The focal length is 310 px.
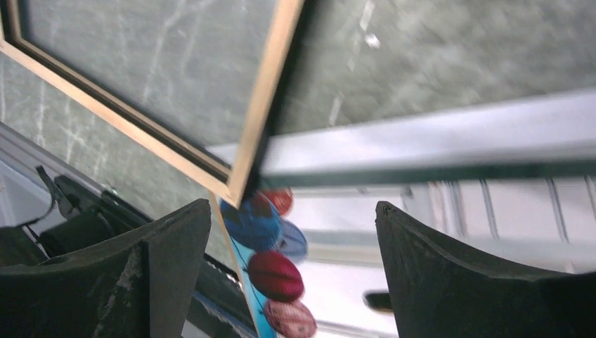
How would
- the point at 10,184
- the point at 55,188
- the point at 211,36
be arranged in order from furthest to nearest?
the point at 10,184, the point at 55,188, the point at 211,36

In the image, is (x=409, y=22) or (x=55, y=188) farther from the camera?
(x=55, y=188)

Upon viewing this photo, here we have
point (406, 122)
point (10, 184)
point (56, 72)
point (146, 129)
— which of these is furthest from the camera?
point (10, 184)

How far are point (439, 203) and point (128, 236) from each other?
179 mm

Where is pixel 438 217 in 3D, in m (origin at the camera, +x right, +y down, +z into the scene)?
(0.091, 0.034, 0.204)

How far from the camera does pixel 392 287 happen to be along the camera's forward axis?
4.72 inches

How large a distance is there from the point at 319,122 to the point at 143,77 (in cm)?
18.2

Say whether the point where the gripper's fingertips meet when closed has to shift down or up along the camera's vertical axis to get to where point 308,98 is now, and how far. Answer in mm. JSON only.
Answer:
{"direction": "up", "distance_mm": 69}

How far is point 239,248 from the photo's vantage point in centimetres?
30.1

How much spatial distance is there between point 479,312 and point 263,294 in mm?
277

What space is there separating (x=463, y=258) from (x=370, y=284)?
18.5cm

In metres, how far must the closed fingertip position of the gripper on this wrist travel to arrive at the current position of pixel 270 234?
0.14

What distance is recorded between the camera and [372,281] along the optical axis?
24.6 centimetres

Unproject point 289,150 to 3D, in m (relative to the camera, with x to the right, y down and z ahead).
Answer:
(-0.011, -0.013, 0.238)

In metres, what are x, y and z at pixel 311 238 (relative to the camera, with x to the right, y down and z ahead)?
(0.006, 0.060, 0.258)

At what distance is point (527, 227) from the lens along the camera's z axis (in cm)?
18.2

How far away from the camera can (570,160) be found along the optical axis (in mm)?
163

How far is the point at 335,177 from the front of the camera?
0.23 metres

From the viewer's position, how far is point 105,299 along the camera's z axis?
7.1 cm

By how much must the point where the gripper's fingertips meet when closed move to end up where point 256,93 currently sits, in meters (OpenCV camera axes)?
(-0.027, -0.069, 0.059)

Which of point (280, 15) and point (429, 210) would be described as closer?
point (280, 15)

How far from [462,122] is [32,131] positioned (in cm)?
52.3

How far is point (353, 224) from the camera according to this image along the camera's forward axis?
0.23 meters

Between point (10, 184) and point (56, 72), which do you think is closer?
point (56, 72)

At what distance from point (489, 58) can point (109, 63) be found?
1.066ft

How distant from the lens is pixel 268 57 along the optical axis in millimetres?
195

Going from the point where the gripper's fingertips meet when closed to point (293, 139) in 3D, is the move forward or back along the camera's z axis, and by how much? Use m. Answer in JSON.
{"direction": "forward", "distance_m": 0.085}
